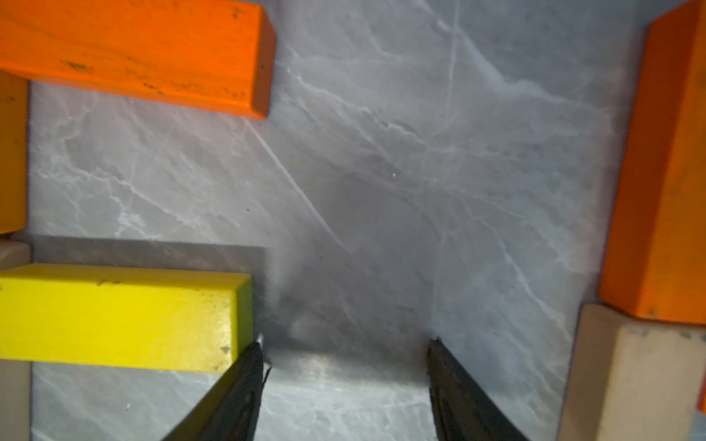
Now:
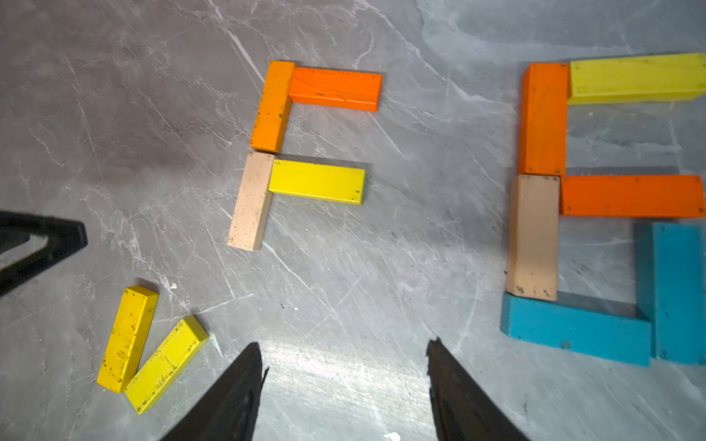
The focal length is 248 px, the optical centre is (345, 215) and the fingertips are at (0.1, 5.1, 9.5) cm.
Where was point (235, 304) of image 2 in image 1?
out of view
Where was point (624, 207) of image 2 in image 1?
out of view
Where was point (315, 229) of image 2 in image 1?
[147, 406]
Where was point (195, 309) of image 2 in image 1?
out of view
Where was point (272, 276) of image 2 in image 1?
out of view
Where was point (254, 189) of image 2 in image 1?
out of view
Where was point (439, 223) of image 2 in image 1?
[418, 394]
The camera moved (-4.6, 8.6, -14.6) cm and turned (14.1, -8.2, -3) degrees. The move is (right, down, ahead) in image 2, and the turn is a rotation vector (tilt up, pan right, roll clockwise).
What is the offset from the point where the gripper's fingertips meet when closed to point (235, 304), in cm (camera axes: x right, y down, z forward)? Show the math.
Same point in image 1: out of view, so can't triangulate
Depth: about 24.9 cm
Right of the camera: about -11.0 cm
Down from the camera: about 8.3 cm
Offset = (right, down, depth) - fingertips = (-11.0, 8.3, 24.9) - (0.1, 5.1, 9.5) = (-11.1, 3.2, 15.4) cm
Between the fingers? no
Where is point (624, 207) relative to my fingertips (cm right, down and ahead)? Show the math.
Same point in image 1: out of view, so can't triangulate
Depth: about 18.5 cm
Right of the camera = (x - centre x) * depth / focal length = (624 - 345) * 18.5 / 248 = 20.8 cm
Down from the camera = (y - centre y) * depth / focal length = (207 - 215) * 18.5 / 248 = -0.6 cm
Offset = (right, down, depth) - fingertips = (20.8, -0.6, 18.5) - (0.1, 5.1, 9.5) = (20.7, -5.7, 9.0) cm
Between the fingers? no
